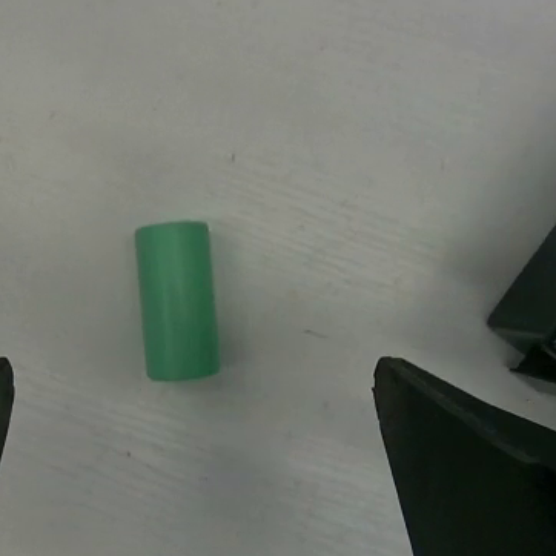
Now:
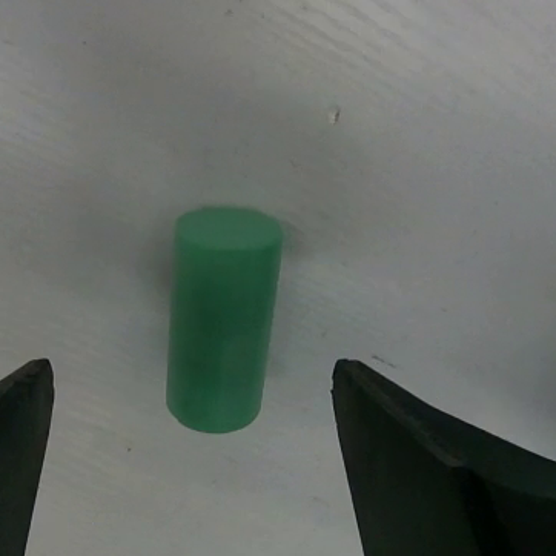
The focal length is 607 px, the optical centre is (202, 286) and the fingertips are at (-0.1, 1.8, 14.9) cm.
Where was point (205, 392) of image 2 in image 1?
[163, 344]
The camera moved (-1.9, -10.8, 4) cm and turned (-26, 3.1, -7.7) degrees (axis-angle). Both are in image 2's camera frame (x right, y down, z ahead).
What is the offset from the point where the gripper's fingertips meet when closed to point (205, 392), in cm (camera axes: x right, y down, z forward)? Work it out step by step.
Match in image 1: (163, 344)
Lens distortion: small
Corrected for the turn = (163, 344) rotated by (26, -3.1, 7.7) degrees = (137, 50)
Disparity in y = 50 − 392 = -342 px
Pixels from centre = 50 − 286 = -236 px
Depth = (focal length × move down − pixels from centre × move ahead) ÷ disparity = (607 × (-10.8) − (-236) × 4) ÷ (-342) = (-6555.6 − (-944)) ÷ (-342) = -5611.6 ÷ (-342) = 16.4 cm
Right of the camera = (x − centre x) × depth ÷ focal length = (205 − 202) × 16.4 ÷ 607 = 0.1 cm
Down from the camera = (y − centre y) × depth ÷ focal length = (392 − 286) × 16.4 ÷ 607 = 2.9 cm
From the fingertips = (right, down, depth) − fingertips = (0.1, 2.9, 16.4) − (-0.1, 1.8, 14.9) = (0.2, 1.1, 1.5) cm
Between the fingers? no
